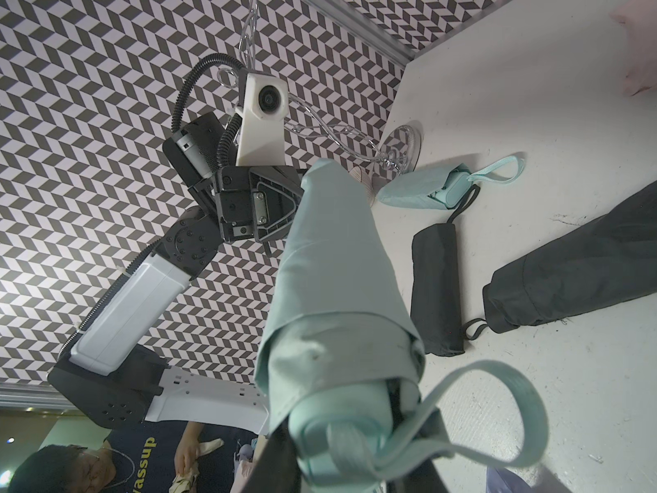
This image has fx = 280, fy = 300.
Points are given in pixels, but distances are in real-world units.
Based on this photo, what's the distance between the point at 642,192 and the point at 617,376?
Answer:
About 13.8 cm, straight-line.
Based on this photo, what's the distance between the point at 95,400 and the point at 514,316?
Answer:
About 50.1 cm, straight-line.
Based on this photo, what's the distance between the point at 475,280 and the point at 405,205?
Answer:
About 18.9 cm, straight-line.
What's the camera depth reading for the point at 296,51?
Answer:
63.0 cm, roughly.
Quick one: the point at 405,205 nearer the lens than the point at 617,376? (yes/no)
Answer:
no
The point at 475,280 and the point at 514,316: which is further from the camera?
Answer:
The point at 475,280 is more distant.
